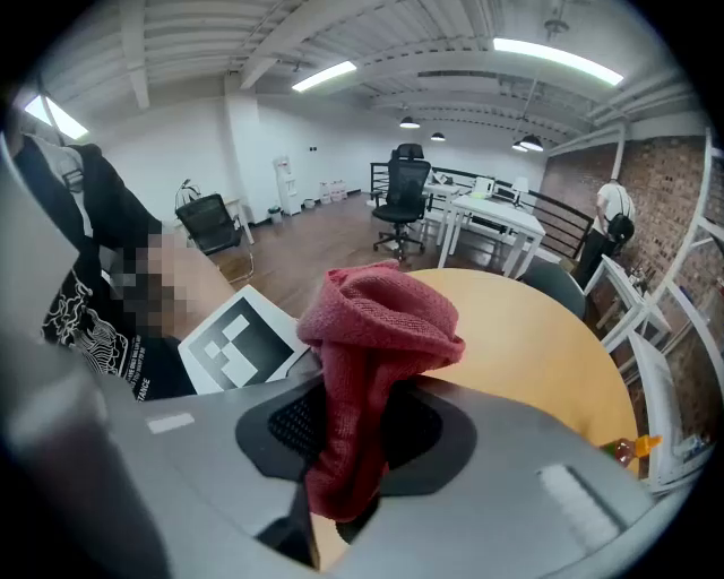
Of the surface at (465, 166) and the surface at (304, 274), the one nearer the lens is the surface at (304, 274).
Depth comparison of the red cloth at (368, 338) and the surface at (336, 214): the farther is the surface at (336, 214).
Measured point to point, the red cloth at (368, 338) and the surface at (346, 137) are 18 ft apart.
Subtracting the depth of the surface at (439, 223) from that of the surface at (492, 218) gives -6 ft.
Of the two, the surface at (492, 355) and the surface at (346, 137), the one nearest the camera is the surface at (492, 355).
